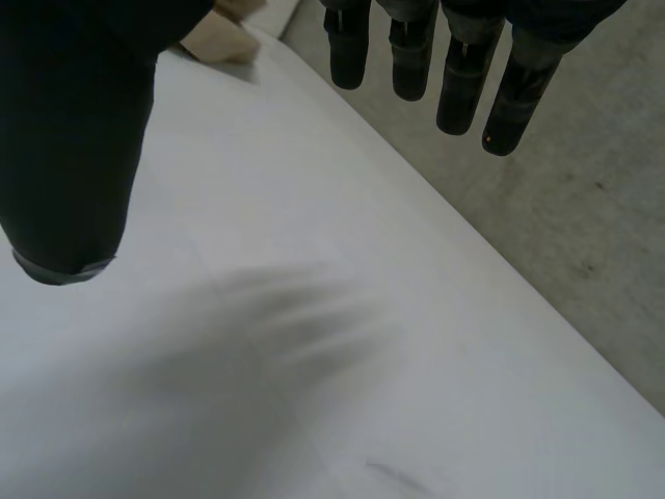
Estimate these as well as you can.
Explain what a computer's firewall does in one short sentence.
A firewall filters network traffic to block unwanted connections.
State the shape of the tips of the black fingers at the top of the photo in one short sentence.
The fingertips are rounded.
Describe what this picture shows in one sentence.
A black robotic hand hovers over a mostly bare white surface, casting a soft shadow, with a blurry tan item at the top left and a grey, speckled floor at the right.
i need the depth for the spot at (582, 171)
Tell me briefly.
The spot at (582, 171) sits 58.9 centimeters from the camera.
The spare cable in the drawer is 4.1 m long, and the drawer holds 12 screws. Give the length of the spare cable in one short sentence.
The spare cable is 4.1 m long.
What's the straight distance from the point at (223, 37) over to the spot at (649, 224)? Answer in a sentence.
In the real scene, the point at (223, 37) and the spot at (649, 224) are separated by 62.9 centimeters, point to point.
Compute the depth of the spot at (614, 316) in camera coordinates. Answer in a sentence.
Seen from the camera, the spot at (614, 316) lies at a depth of 57.3 centimeters.
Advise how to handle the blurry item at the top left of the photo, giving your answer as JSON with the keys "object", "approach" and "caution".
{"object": "blurry tan item", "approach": "move closer for a clearer view, then grip it gently", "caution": "its material is unclear, so start with light force"}
